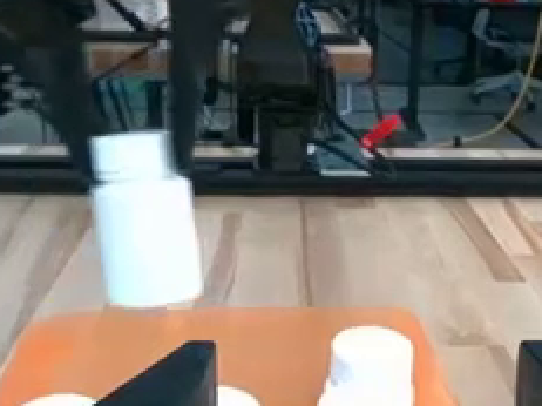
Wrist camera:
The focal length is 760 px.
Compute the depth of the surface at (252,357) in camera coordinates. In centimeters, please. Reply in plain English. Its depth is about 37.9 centimeters.
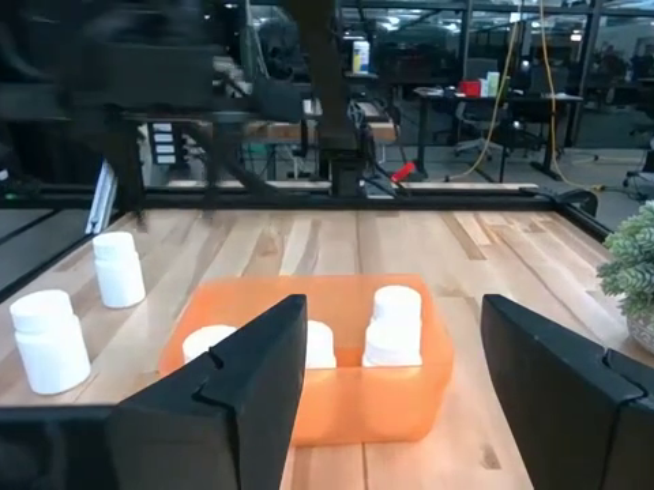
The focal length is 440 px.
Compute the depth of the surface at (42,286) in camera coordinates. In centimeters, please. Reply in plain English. Its depth is about 52.5 centimeters.
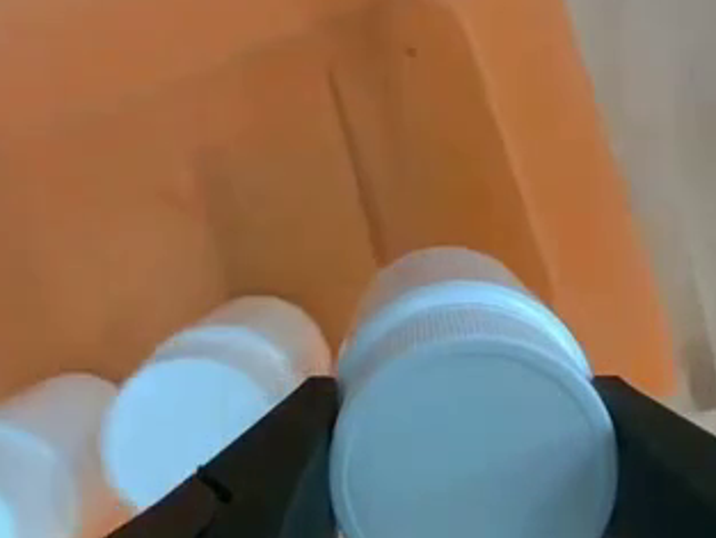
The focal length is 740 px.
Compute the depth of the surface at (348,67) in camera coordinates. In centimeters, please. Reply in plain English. Its depth is about 21.1 centimeters.
